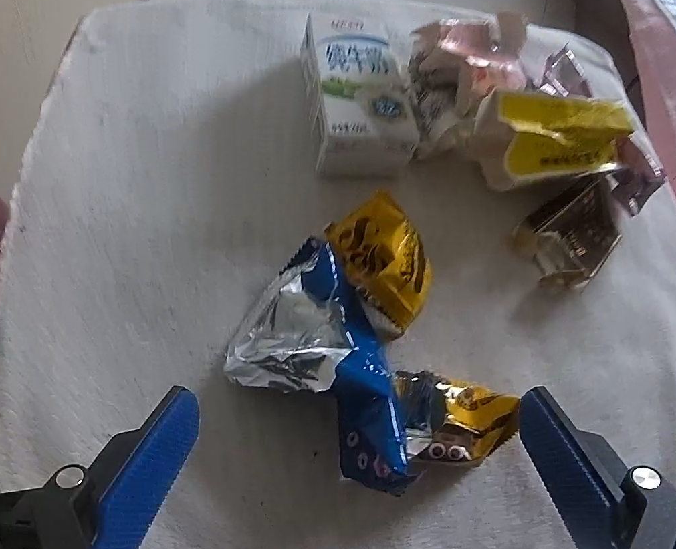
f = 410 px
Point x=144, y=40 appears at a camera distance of 0.25 m.
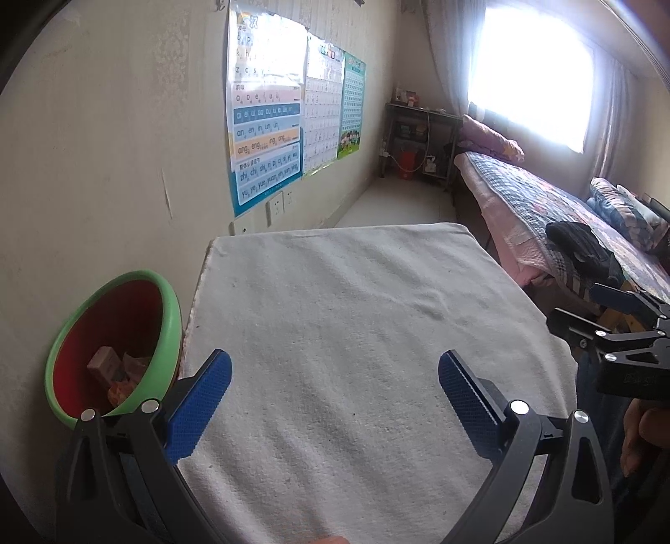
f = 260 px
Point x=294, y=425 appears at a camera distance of 0.21 m.
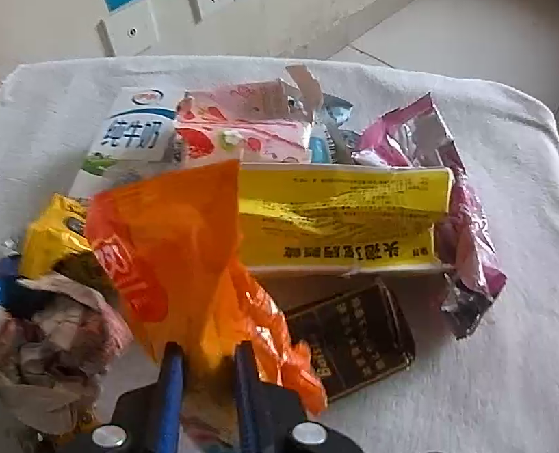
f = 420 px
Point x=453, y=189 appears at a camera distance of 0.23 m.
